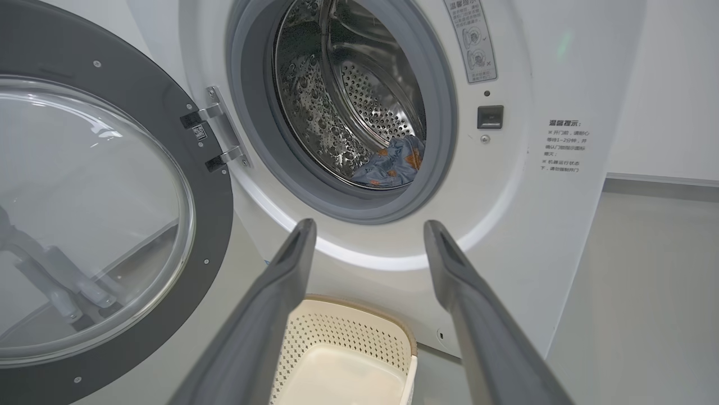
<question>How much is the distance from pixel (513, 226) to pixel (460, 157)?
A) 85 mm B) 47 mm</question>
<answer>A)</answer>
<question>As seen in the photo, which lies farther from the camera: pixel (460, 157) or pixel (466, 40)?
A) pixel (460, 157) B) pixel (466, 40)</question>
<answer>A)</answer>
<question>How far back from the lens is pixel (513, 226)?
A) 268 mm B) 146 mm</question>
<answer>A)</answer>
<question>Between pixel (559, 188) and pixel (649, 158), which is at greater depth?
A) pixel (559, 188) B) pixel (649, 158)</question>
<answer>B)</answer>
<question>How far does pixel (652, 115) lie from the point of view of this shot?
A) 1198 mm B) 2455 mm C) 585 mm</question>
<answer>C)</answer>
